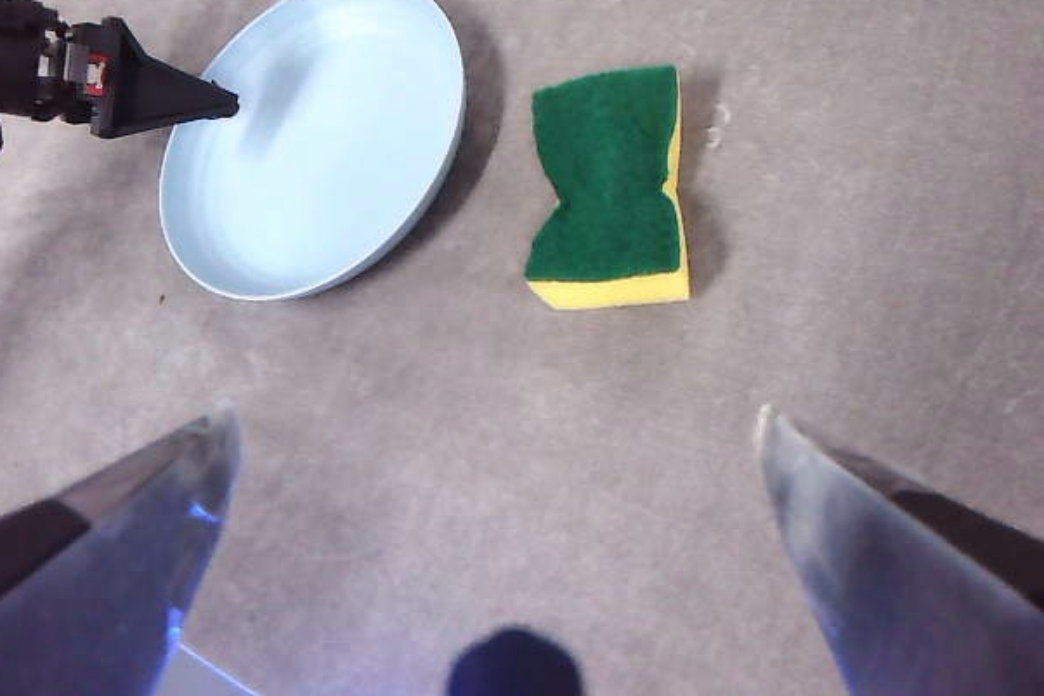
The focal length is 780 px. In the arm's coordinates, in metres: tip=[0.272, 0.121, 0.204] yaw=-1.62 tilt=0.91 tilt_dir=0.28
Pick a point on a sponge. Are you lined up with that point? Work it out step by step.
Sponge: at (611, 245)
Where the gripper would land, going straight down: (695, 565)
Gap right in the image ≈ -0.013 m
Gap up in the image ≈ 0.118 m
Image right, in the arm's axes = (cos(yaw), sin(yaw)) = (cos(-1.62), sin(-1.62)) = (-0.049, -0.999)
Image up, in the arm's axes = (-sin(yaw), cos(yaw)) = (0.999, -0.049)
Move = gap right × image right + gap up × image up = -0.013 × (-0.049, -0.999) + 0.118 × (0.999, -0.049) = (0.119, 0.007) m
Goal = tip + move = (0.272, 0.121) + (0.119, 0.007) = (0.391, 0.128) m
Distance to move = √(0.119² + 0.007²) = 0.119 m
Lined up (within 0.02 m)? 0.119 ≥ 0.02, so no
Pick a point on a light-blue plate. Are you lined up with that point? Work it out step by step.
Light-blue plate: at (290, 193)
Where the gripper would land, going straight down: (695, 565)
Gap right in the image ≈ -0.203 m
Gap up in the image ≈ 0.206 m
Image right, in the arm's axes = (cos(yaw), sin(yaw)) = (cos(-1.62), sin(-1.62)) = (-0.049, -0.999)
Image up, in the arm's axes = (-sin(yaw), cos(yaw)) = (0.999, -0.049)
Move = gap right × image right + gap up × image up = -0.203 × (-0.049, -0.999) + 0.206 × (0.999, -0.049) = (0.216, 0.193) m
Goal = tip + move = (0.272, 0.121) + (0.216, 0.193) = (0.488, 0.314) m
Distance to move = √(0.216² + 0.193²) = 0.290 m
Lined up (within 0.02 m)? 0.290 ≥ 0.02, so no
